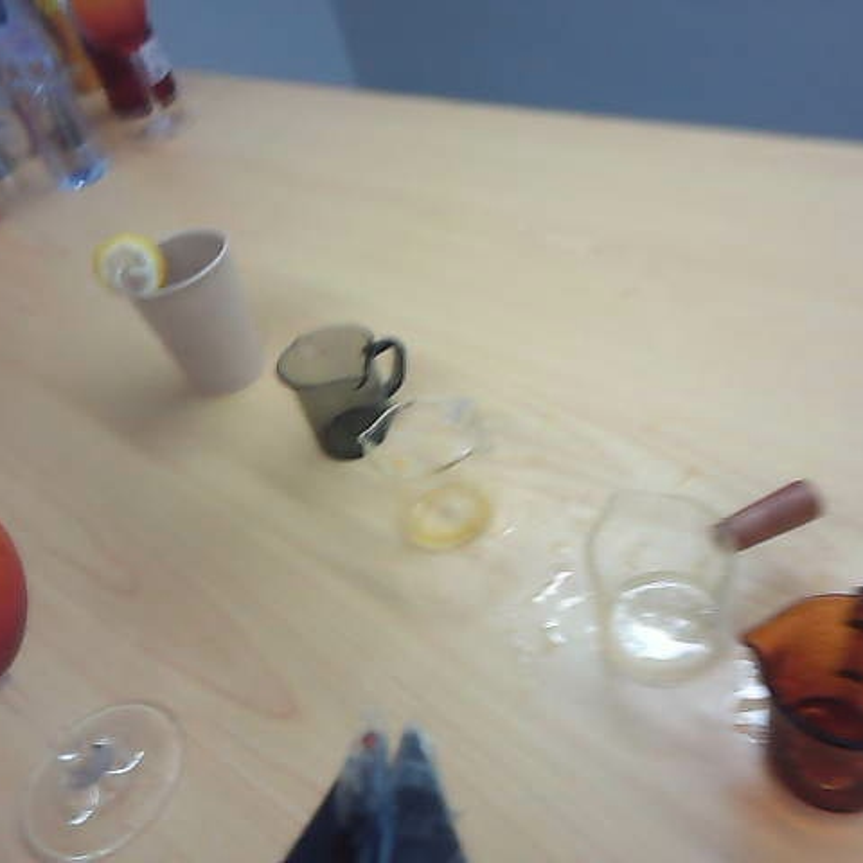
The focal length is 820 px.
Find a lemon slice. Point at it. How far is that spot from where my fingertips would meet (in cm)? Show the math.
Where the fingertips would meet: at (394, 747), depth ≈ 9.6 cm
Lemon slice: at (130, 268), depth ≈ 53.7 cm
Forward = object depth - fingertip depth = 53.7 - 9.6 = 44.1 cm
Right of the fingertips ≈ -21.4 cm
Down from the fingertips ≈ -14.2 cm
Straight-line distance = √(forward² + right² + down²) = √(44.1² + (-21.4)² + (-14.2)²) = 51.0 cm
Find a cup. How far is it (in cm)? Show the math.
Location: (326, 367)
Opposite edges: (282, 352), (384, 410)
Apparent size = √((384 - 282)² + (410 - 352)²) = 117 px
True size ≈ 6.9 cm
Depth = focal length · true size / apparent size = 820 · 6.9 / 117 = 48.4 cm
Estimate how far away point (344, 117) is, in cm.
91.3
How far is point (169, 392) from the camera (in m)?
0.59
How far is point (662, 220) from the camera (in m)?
0.62
